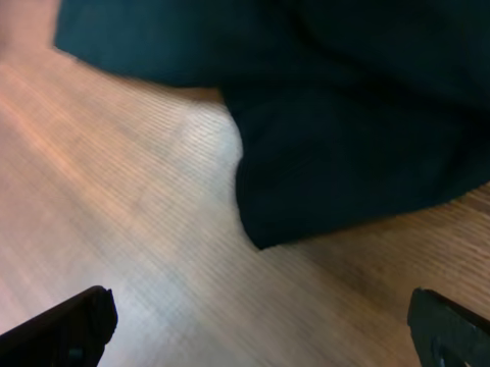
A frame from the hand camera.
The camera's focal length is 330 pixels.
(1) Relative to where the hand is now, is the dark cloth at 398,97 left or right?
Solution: Right
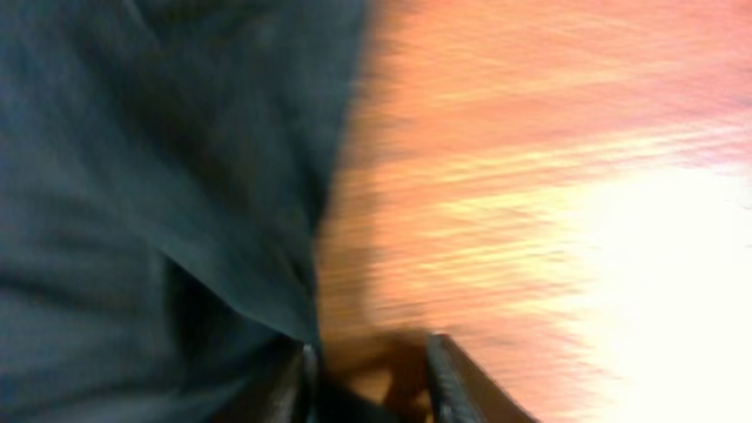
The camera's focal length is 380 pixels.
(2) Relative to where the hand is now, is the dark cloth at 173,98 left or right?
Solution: Left
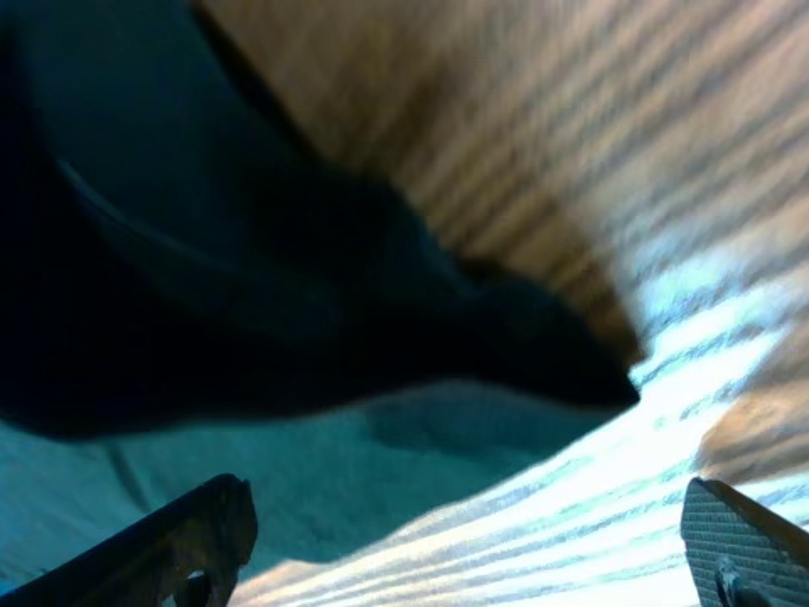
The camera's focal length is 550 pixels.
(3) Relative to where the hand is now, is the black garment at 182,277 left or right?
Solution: Left
